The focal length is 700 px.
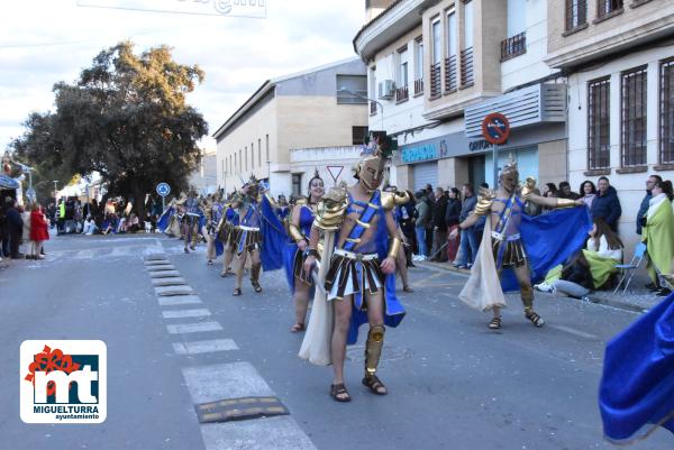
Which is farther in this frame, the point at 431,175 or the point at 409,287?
the point at 431,175

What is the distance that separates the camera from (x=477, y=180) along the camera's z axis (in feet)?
65.5

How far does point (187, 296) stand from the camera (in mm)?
11281

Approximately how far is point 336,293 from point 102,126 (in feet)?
121

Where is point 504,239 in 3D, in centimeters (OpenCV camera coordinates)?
(196, 17, 823)

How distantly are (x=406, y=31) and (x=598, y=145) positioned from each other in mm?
11107

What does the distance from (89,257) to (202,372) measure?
1511 cm

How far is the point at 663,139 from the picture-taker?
12328 millimetres

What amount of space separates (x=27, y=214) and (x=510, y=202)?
669 inches

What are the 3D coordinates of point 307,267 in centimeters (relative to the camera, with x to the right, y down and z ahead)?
(-23, 33, 552)

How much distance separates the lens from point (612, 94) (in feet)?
44.6

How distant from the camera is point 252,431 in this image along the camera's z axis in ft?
15.3

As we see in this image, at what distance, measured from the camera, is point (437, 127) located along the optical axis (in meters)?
21.7

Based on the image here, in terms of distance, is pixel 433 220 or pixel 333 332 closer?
pixel 333 332

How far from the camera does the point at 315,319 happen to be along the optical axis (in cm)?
563

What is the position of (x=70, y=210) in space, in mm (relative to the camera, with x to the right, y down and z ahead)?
(-14178, -776, 37406)

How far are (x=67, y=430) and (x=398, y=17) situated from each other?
64.8 feet

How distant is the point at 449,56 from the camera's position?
1994 cm

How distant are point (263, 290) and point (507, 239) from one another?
16.4ft

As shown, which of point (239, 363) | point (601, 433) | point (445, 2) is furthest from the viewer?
point (445, 2)

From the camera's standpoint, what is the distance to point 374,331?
5.50 metres

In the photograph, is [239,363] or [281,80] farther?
[281,80]

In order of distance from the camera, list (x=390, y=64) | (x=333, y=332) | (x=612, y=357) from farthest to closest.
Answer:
1. (x=390, y=64)
2. (x=333, y=332)
3. (x=612, y=357)
